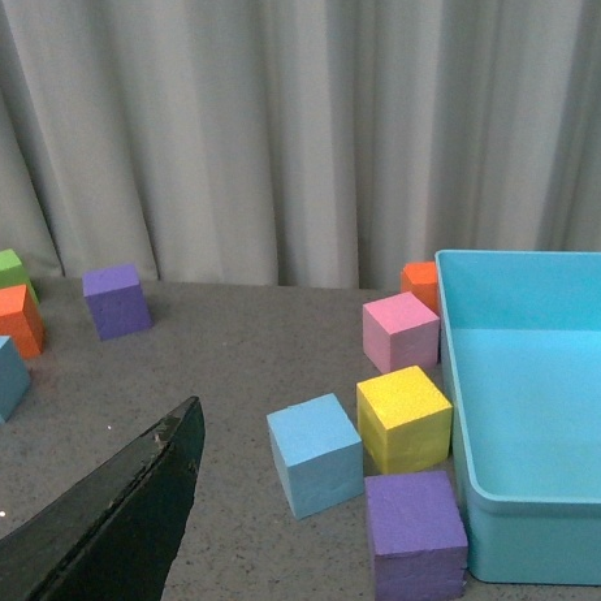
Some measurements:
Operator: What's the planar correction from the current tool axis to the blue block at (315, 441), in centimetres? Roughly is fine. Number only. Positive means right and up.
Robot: (-4, -22)
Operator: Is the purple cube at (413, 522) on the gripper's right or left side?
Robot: right
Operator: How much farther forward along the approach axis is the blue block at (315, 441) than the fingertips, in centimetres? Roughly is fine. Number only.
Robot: 21
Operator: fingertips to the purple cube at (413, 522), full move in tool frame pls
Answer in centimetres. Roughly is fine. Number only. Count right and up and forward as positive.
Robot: (2, -22, 14)
